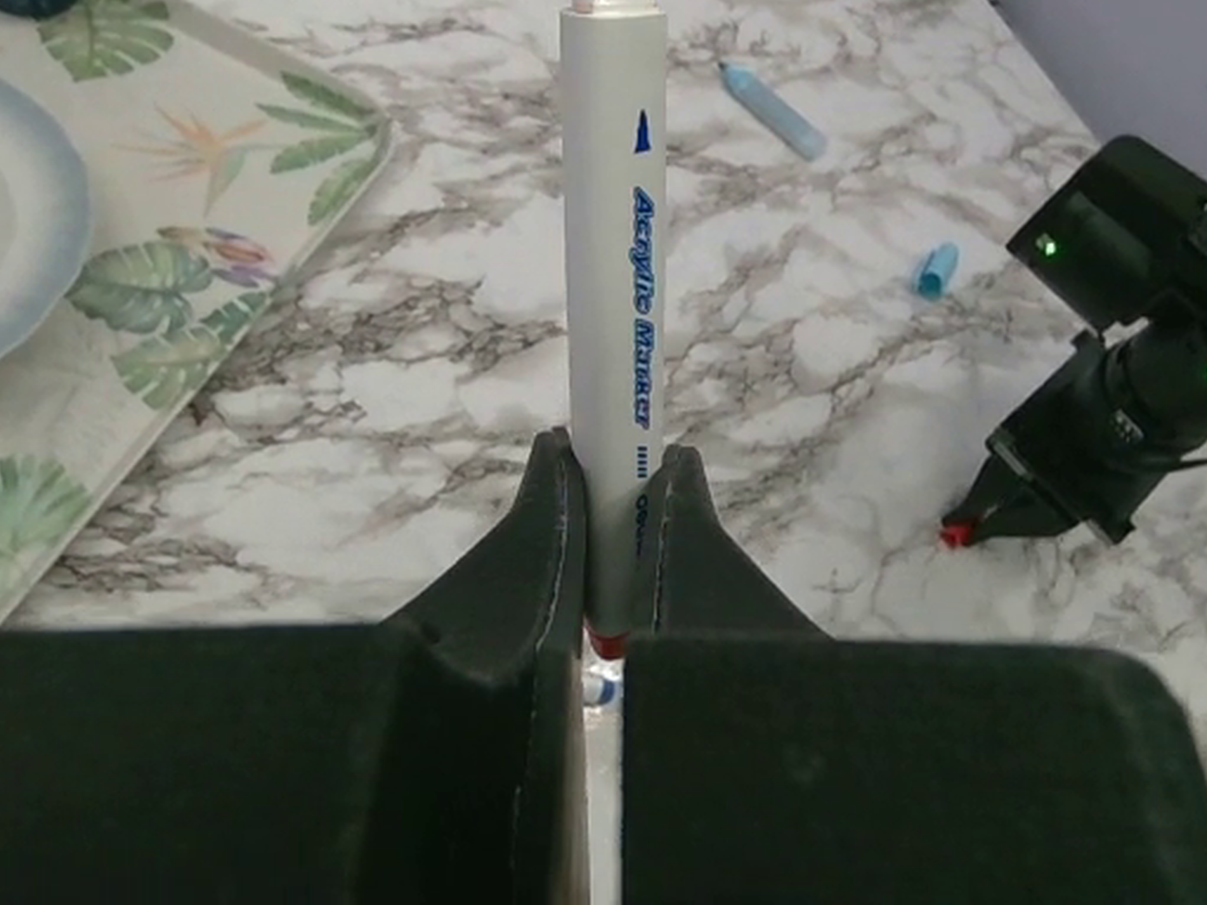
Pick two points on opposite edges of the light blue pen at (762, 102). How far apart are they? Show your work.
True size: about 10.2 cm
Opposite edges: (719, 65), (821, 153)
Size in pixels = sqrt((821 - 719)^2 + (153 - 65)^2) = 135 px
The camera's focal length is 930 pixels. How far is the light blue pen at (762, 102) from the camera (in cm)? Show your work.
Depth = focal length * true size / size in pixels = 930 * 10.2 / 135 = 70.3 cm
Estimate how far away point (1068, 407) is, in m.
0.456
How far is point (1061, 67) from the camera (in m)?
0.913
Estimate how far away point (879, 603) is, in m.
0.496
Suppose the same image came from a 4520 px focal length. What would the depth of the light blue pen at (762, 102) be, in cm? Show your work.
Depth = focal length * true size / size in pixels = 4520 * 10.2 / 135 = 341.5 cm
